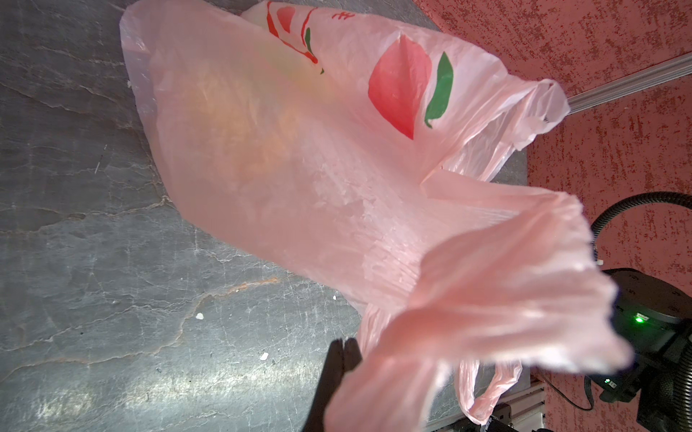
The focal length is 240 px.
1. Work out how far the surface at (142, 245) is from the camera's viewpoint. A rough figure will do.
217 mm.
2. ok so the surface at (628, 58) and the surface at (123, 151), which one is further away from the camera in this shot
The surface at (628, 58).
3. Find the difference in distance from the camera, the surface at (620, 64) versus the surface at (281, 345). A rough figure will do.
308 mm.
